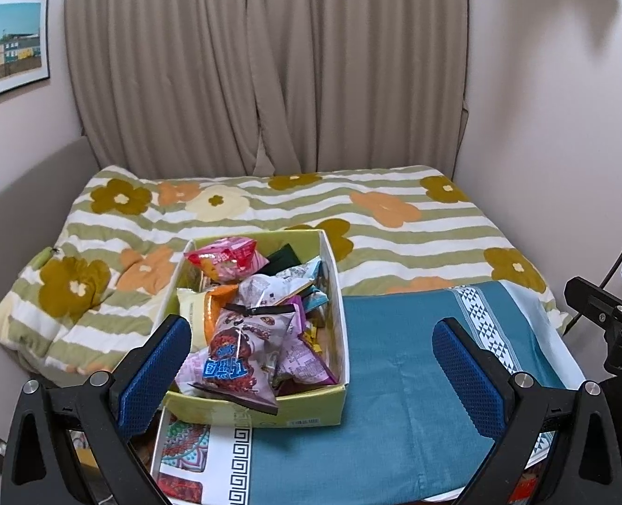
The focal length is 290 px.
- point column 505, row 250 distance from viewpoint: 37 in
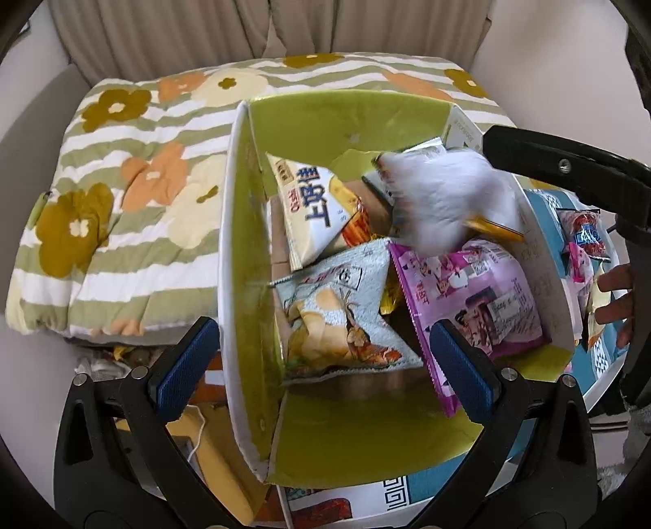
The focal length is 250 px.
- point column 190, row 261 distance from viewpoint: 18 in
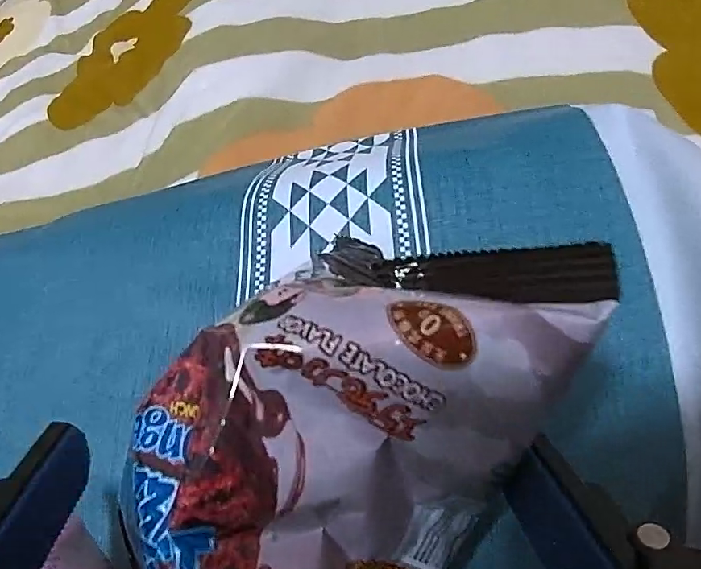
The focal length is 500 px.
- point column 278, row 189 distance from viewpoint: 7 in
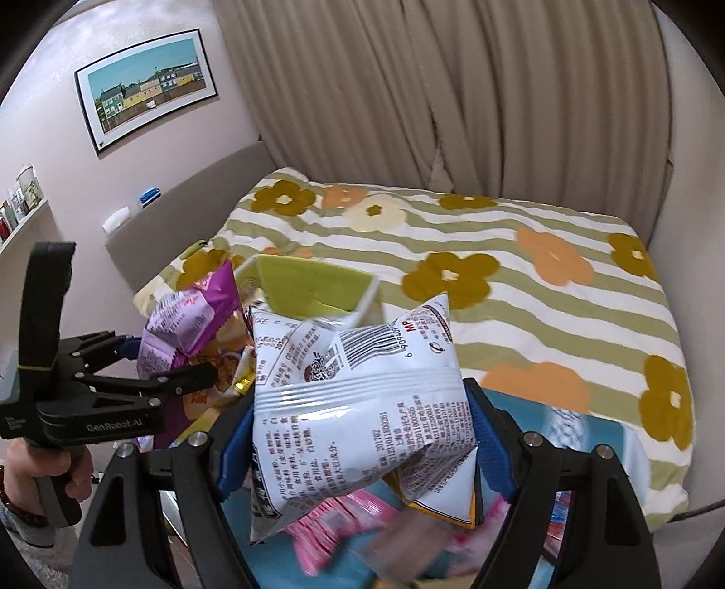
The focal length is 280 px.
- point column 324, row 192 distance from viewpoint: 51 in
